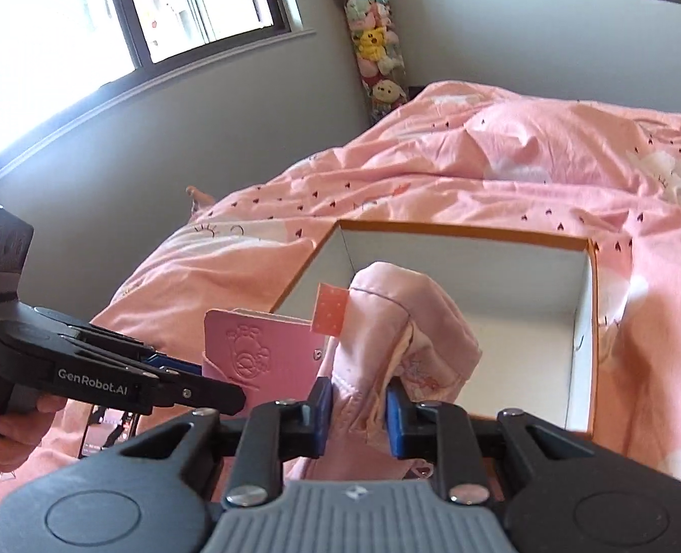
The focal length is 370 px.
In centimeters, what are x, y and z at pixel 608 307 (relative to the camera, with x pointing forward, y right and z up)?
(38.1, 32.9, -3.5)

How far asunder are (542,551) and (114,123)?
1561 mm

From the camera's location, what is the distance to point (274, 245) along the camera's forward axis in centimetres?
56.0

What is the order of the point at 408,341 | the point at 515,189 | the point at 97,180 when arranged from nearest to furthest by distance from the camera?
the point at 408,341 < the point at 515,189 < the point at 97,180

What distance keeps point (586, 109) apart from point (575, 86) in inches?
52.44

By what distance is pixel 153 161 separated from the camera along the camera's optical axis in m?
1.338

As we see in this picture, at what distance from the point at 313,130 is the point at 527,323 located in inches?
70.35

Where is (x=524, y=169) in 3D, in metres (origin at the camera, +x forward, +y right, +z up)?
(0.637, 0.343, 0.206)

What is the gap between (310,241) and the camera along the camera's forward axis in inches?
23.46

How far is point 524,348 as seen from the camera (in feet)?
1.270

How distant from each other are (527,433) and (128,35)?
5.773 feet

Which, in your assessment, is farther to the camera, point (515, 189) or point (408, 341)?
point (515, 189)

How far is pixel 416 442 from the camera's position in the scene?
0.084 m

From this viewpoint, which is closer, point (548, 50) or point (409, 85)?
point (548, 50)

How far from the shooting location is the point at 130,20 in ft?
3.678

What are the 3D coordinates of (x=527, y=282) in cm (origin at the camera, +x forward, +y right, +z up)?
(39.8, 21.4, -0.5)

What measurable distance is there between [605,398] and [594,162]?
45.0 cm

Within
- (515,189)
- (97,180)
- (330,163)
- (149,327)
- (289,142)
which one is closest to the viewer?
(149,327)

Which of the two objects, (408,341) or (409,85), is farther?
(409,85)

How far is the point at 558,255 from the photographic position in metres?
0.354

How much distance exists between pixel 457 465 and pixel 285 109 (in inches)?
76.49

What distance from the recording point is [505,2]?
144.7 centimetres

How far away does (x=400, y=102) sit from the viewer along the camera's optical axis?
2086mm
